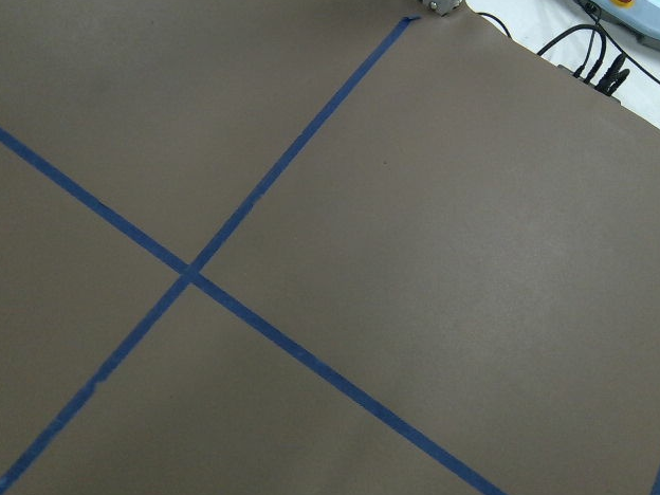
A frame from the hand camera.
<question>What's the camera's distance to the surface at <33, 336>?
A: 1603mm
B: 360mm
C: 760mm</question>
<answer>B</answer>
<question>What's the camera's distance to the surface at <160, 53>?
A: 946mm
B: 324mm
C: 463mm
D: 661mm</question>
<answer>C</answer>
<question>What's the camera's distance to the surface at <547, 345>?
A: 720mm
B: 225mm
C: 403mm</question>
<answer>C</answer>
